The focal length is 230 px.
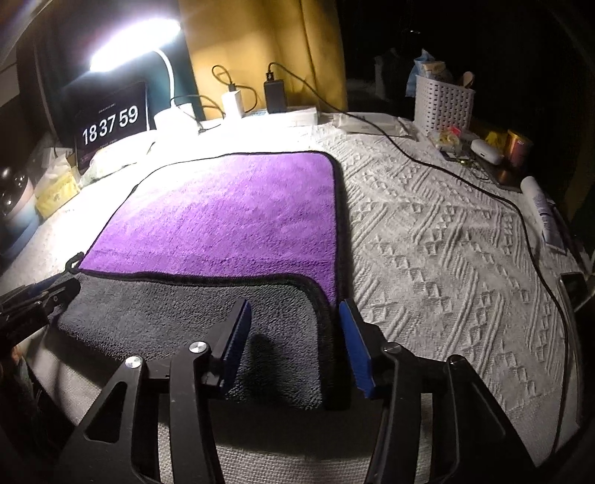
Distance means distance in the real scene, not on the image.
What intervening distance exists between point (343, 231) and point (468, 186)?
20.2 centimetres

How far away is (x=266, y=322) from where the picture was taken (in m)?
0.130

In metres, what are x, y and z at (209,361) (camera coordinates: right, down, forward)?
(-0.030, 0.041, 0.069)

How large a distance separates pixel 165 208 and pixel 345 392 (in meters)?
0.257

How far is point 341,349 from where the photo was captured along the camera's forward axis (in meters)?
0.111

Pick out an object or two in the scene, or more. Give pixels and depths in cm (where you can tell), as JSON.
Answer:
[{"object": "desk lamp", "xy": [130, 48]}, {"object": "phone", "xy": [574, 286]}, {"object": "black cable", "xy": [483, 191]}, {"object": "white basket", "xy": [444, 100], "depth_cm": 27.9}]

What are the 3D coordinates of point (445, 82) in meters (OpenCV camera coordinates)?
(0.272, -0.290, 0.269)

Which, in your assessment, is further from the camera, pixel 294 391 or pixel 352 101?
pixel 352 101

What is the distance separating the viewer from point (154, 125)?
0.430 metres

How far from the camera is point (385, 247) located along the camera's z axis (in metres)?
0.178

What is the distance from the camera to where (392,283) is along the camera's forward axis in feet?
0.505

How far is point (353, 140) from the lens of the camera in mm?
337

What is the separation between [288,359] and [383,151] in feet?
1.003

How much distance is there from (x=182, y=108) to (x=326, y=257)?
1.490 feet

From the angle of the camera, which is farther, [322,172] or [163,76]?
[163,76]

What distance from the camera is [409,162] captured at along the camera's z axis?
0.276 m

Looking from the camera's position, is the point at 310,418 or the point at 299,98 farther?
the point at 299,98

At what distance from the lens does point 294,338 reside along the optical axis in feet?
0.391
